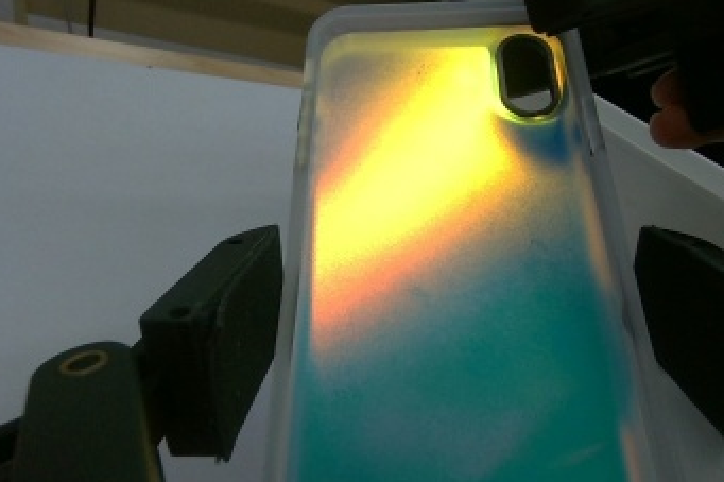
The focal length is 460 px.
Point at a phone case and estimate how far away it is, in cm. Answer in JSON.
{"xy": [455, 398], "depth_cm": 7.8}
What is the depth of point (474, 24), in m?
0.12
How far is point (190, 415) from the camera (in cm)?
6.9
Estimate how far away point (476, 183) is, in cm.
9.4
